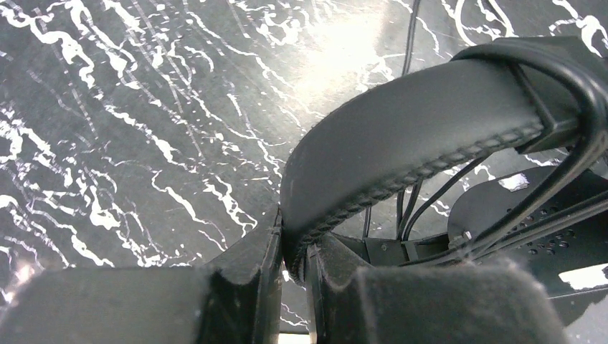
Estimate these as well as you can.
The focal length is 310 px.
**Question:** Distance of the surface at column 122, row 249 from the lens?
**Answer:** Depth: 38.9 centimetres.

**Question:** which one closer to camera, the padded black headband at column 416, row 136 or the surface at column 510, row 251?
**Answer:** The padded black headband at column 416, row 136 is closer to the camera.

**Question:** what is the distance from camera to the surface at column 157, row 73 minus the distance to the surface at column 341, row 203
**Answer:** Roughly 26.5 centimetres.

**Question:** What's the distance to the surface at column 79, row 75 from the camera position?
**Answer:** The depth is 35.9 centimetres.

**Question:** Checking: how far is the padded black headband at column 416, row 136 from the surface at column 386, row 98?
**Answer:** They're about 1.5 centimetres apart.

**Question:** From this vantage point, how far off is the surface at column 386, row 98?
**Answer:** Depth: 8.3 centimetres.

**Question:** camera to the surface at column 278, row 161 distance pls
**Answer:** Depth: 35.0 centimetres.

